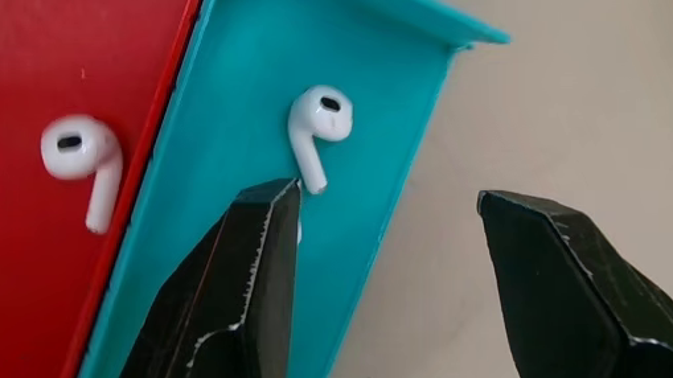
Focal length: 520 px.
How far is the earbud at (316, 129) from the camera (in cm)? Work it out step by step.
Real size ≈ 2.5 cm
Endpoints: (299, 169), (334, 89)
Size in pixels = √((334 − 299)² + (169 − 89)²) = 87 px
Distance from the camera = focal length × real size / size in pixels = 520 × 2.5 / 87 = 14.9 cm
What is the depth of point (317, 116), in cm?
14.2
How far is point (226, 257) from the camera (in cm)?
7.0
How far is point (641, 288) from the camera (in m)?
0.067
